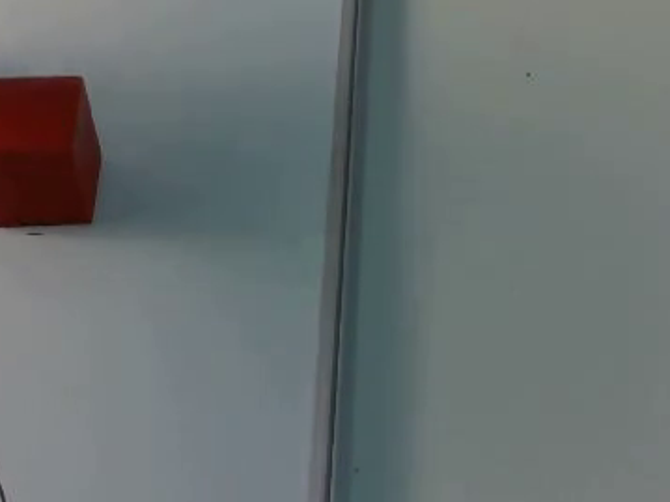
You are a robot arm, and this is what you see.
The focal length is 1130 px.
**is the red cube at (30,152) more distant from the lens than the spot at (478,83)
Format: JSON**
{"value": false}

**is the spot at (273,359) more distant from the lens than the spot at (307,133)
Format: JSON**
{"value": false}

**is the spot at (90,471) more distant from the lens than the spot at (497,114)
Format: JSON**
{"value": false}

